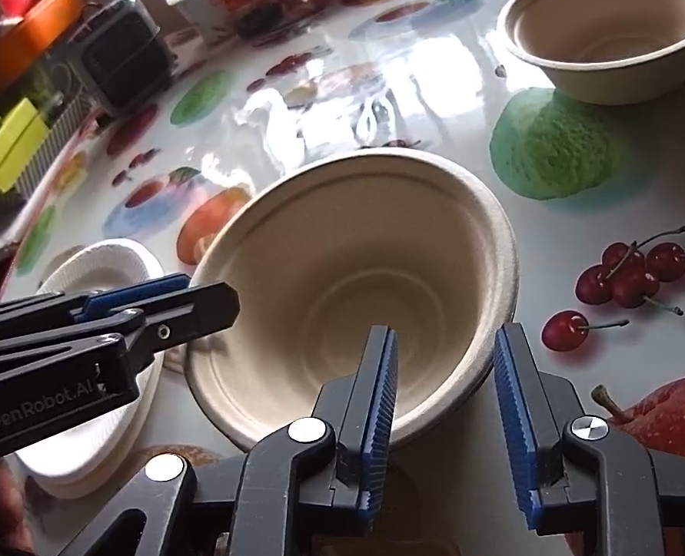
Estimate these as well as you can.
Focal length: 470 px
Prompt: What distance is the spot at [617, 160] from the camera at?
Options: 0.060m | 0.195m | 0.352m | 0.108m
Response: 0.195m

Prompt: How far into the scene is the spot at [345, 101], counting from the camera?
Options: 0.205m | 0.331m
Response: 0.331m

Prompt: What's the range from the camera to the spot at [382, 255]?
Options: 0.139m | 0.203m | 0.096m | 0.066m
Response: 0.203m

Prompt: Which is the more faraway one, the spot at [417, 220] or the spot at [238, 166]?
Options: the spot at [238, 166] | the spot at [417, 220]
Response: the spot at [238, 166]

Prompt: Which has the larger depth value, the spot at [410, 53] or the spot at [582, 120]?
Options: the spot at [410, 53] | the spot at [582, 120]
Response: the spot at [410, 53]

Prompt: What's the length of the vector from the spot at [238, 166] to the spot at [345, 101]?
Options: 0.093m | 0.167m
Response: 0.093m

